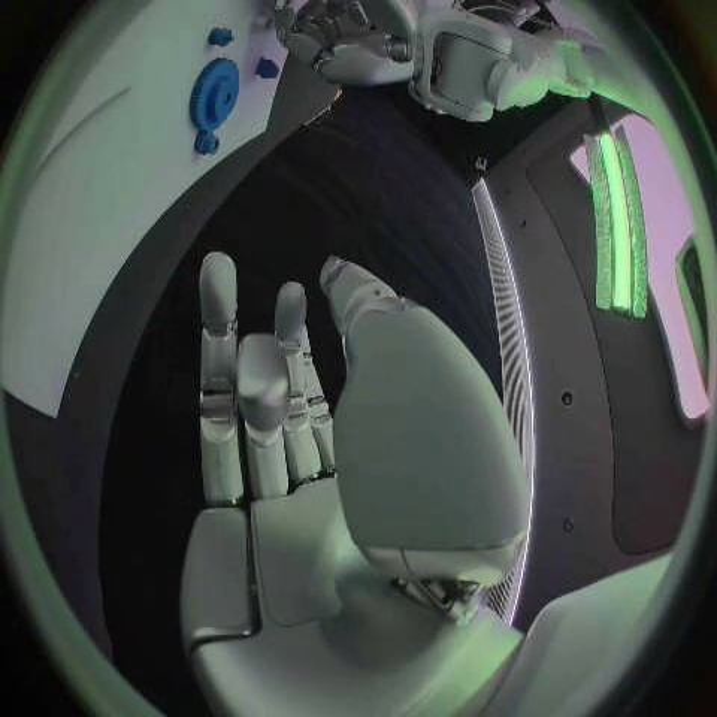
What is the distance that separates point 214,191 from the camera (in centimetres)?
20.8

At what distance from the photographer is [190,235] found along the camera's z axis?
0.663 feet
